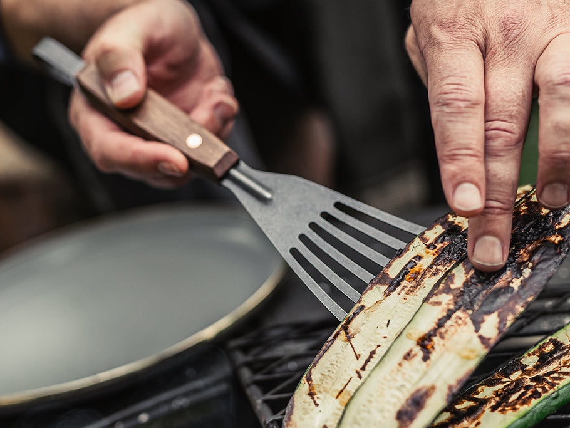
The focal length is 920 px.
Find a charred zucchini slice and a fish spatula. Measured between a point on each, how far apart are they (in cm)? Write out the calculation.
Charred zucchini slice: at (367, 336), depth ≈ 40.6 cm
Fish spatula: at (270, 198), depth ≈ 47.1 cm
Offset across the image ≈ 7.3 cm
Depth offset = 47.1 − 40.6 = 6.5 cm
Distance = √(offset across the image² + depth offset²) = √(7.3² + 6.5²) = 9.8 cm
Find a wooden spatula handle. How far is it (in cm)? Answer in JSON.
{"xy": [163, 126], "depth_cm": 51.2}
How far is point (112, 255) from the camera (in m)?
0.645
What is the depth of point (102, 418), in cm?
50.4
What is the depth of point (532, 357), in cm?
41.8
